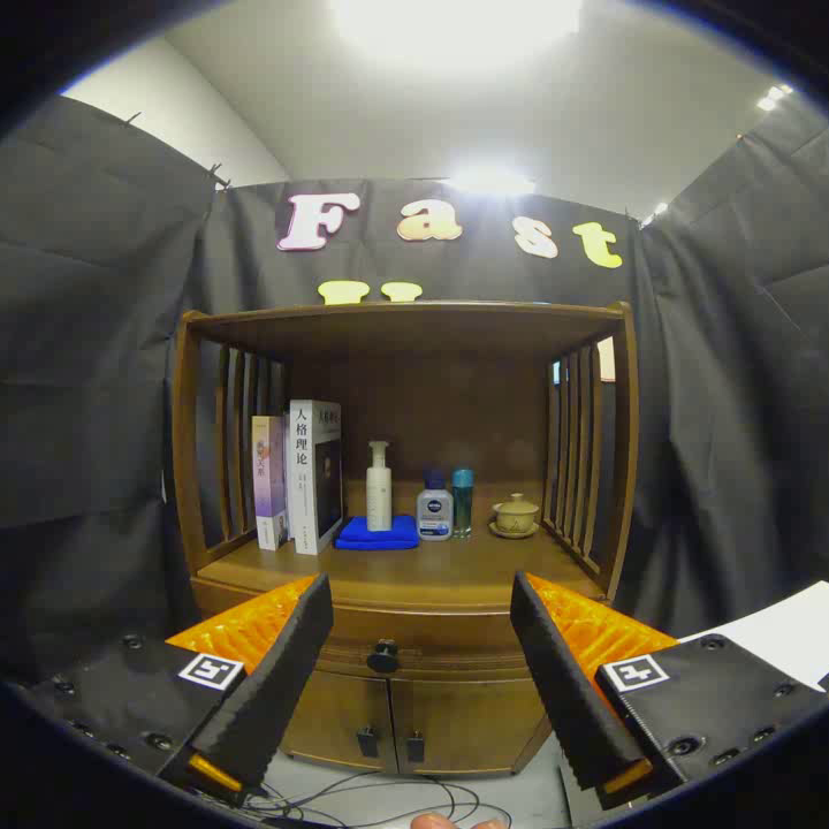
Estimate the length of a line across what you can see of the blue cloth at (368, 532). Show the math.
Real span ≈ 12.2 cm
Edge pixels: (339, 533), (415, 532)
Span in pixels = sqrt((415 - 339)^2 + (533 - 532)^2) = 76 px
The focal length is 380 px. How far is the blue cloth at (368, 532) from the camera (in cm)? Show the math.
Distance from the camera = focal length * real span / span in pixels = 380 * 12.2 / 76 = 61.0 cm
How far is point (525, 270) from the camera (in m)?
1.13
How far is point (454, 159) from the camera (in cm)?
133.6
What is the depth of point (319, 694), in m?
0.37
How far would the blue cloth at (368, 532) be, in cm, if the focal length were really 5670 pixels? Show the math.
Distance from the camera = focal length * real span / span in pixels = 5670 * 12.2 / 76 = 910.2 cm
